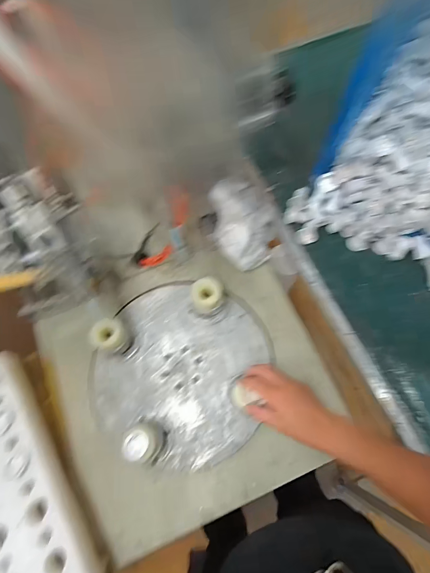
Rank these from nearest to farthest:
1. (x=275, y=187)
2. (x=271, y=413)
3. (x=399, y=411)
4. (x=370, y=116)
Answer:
(x=271, y=413), (x=399, y=411), (x=370, y=116), (x=275, y=187)

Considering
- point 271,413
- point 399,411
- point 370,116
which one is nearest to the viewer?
point 271,413

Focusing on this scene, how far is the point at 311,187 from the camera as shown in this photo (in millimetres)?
629

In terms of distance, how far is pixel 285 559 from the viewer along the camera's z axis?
34.1 cm

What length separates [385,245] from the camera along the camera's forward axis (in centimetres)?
59.3

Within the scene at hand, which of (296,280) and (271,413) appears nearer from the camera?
(271,413)

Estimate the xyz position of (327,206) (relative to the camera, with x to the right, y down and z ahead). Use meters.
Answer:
(0.224, -0.159, 0.617)

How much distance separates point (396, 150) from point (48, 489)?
0.793 metres

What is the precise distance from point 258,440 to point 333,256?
0.369m

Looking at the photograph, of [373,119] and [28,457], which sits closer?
[28,457]

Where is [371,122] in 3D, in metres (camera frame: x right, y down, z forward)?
(0.294, -0.309, 0.583)

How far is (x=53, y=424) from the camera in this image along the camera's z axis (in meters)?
0.538

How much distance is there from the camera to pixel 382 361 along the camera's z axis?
534 millimetres

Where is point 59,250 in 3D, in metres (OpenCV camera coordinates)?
(-0.214, -0.049, 0.427)

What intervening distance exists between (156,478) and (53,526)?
0.516 feet

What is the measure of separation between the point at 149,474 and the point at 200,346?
0.765 feet

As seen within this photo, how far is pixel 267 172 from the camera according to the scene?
665 mm

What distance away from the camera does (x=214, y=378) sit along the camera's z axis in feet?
1.927

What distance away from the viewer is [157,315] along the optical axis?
25.15 inches

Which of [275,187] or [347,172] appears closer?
[347,172]

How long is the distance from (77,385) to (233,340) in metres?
0.312

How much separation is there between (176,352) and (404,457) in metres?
0.401

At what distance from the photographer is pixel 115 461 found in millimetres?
535
